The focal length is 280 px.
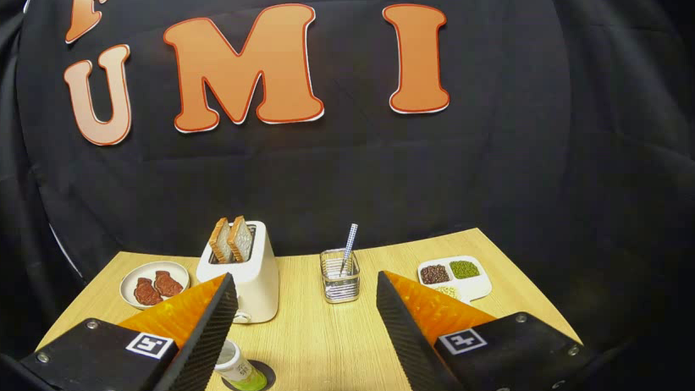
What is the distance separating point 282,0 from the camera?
1.476ft

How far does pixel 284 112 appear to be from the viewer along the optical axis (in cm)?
56.9

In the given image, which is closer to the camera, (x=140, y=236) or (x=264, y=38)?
(x=264, y=38)

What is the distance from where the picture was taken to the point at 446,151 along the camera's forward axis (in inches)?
25.96

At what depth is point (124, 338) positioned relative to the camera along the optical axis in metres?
0.06

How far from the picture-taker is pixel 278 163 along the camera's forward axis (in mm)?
626

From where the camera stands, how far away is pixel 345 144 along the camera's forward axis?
0.62 m

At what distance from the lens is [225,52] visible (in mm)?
488

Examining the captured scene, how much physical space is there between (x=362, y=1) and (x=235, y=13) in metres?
0.29

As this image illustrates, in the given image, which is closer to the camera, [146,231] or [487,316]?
[487,316]

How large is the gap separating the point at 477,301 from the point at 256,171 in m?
0.60

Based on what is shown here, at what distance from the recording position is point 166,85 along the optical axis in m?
0.51

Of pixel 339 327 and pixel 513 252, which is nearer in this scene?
pixel 339 327

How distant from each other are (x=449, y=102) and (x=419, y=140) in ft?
0.43

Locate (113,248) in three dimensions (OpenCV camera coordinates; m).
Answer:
(-0.812, 0.254, 0.716)

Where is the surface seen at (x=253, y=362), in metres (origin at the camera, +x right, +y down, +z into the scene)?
(-0.144, 0.340, 0.378)

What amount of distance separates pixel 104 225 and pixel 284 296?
0.69 meters

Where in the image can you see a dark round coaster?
(262, 374)

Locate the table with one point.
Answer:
(333, 372)
